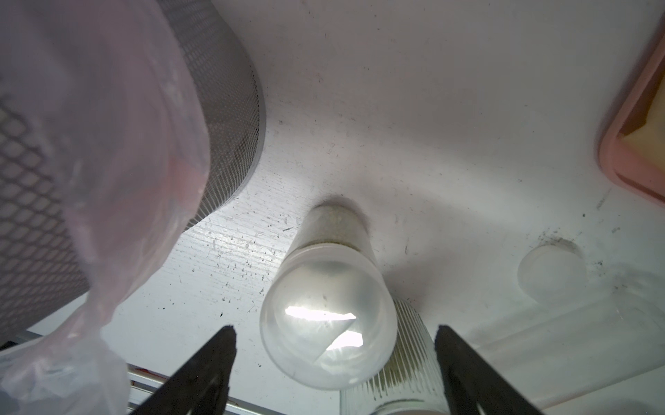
### Which object has less sideways clearance from the picture's right border, the short jar or the small translucent cap seen at <550, 273>? Return JSON.
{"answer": "the small translucent cap"}

### If I want a cropped picture showing the short jar without the small translucent cap seen at <550, 273>, should I cut from the left or right side? Return JSON.
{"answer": "right"}

### Would a camera move just long enough to touch the small translucent cap seen at <550, 273> be too short to touch the short jar? Return JSON.
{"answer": "no"}

